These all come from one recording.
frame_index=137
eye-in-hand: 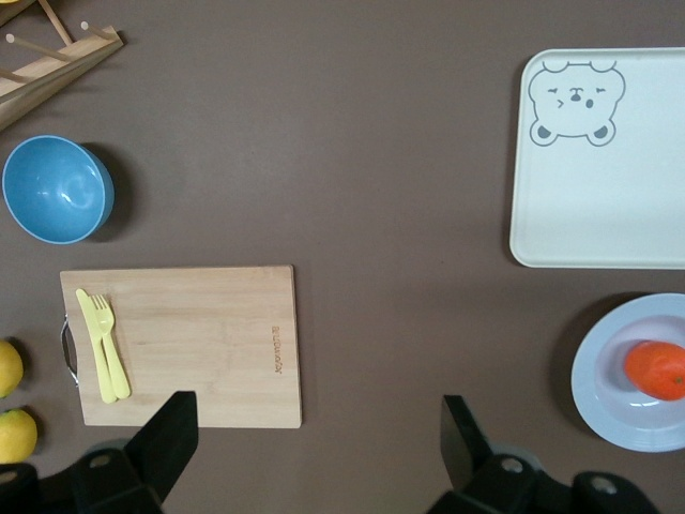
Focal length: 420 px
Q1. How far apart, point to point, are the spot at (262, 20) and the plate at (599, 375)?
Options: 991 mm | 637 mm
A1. 637 mm

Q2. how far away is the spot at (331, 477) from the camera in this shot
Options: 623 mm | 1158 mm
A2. 623 mm

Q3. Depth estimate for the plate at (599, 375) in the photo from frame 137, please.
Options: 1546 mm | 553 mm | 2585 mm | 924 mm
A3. 553 mm

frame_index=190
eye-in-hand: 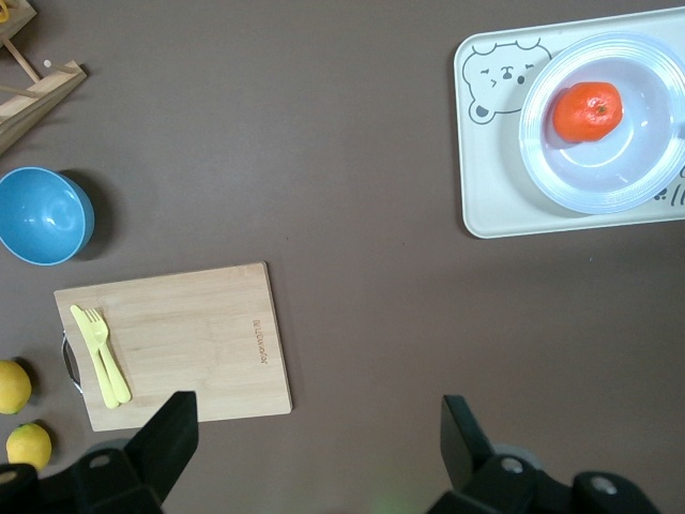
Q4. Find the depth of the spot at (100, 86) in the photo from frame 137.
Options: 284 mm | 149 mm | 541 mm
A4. 541 mm

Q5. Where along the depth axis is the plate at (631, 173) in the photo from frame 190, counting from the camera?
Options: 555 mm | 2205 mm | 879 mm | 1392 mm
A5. 555 mm

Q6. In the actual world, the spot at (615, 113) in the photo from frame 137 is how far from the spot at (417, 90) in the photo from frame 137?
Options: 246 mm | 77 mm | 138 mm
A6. 246 mm

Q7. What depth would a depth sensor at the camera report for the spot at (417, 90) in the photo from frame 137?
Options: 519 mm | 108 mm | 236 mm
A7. 519 mm

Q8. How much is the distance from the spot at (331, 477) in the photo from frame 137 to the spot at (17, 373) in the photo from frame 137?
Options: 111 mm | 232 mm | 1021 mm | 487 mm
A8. 487 mm

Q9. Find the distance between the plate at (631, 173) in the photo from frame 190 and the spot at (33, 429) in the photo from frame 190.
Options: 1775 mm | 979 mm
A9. 979 mm

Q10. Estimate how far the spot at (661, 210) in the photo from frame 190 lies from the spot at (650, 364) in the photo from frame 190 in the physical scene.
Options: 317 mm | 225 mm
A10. 225 mm

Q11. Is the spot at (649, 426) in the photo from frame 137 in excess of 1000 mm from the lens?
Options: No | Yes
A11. No

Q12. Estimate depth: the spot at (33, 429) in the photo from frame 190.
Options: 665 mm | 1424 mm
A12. 665 mm

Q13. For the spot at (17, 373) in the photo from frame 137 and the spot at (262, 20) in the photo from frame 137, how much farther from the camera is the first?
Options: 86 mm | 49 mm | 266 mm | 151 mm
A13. 86 mm

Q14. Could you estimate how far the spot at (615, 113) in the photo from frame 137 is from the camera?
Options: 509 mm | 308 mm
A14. 509 mm

